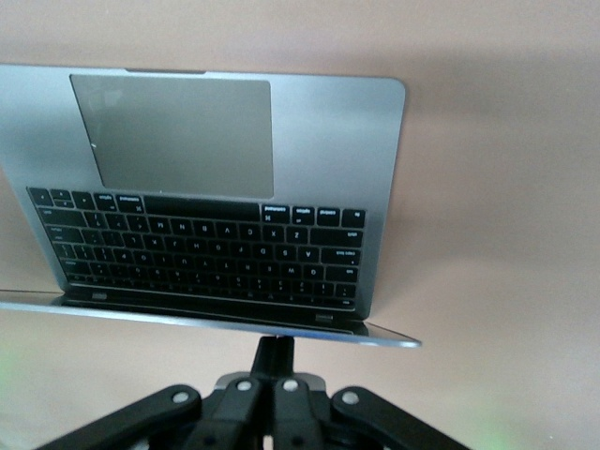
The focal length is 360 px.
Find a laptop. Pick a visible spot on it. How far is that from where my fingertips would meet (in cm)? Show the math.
Where the fingertips would meet: pixel (278, 358), depth: about 16.4 cm
Laptop: pixel (202, 199), depth: about 28.1 cm
Forward = object depth - fingertip depth = 28.1 - 16.4 = 11.7 cm
Right of the fingertips: about -6.6 cm
Down from the fingertips: about -8.1 cm
Total distance = sqrt(forward^2 + right^2 + down^2) = sqrt(11.7^2 + (-6.6)^2 + (-8.1)^2) = 15.7 cm
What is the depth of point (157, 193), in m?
0.283
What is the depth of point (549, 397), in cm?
37.5
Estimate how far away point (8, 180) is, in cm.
29.5
